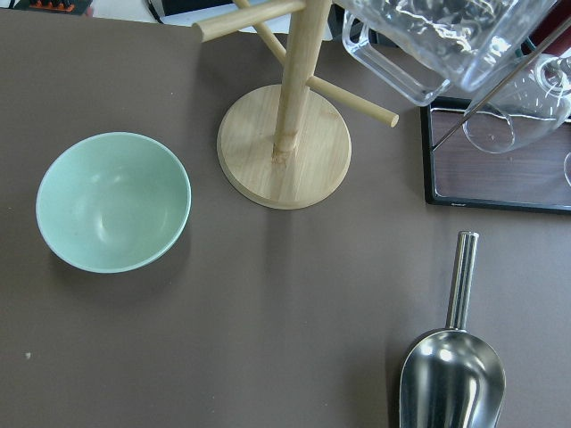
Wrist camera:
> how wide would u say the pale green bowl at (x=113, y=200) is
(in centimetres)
13.3 cm.
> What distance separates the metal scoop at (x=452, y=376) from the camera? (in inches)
14.9 in.
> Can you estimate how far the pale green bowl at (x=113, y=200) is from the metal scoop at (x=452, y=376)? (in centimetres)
36.7 cm.
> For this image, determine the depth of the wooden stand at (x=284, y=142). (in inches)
17.0 in.
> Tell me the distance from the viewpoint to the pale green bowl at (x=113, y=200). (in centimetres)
41.5 cm.
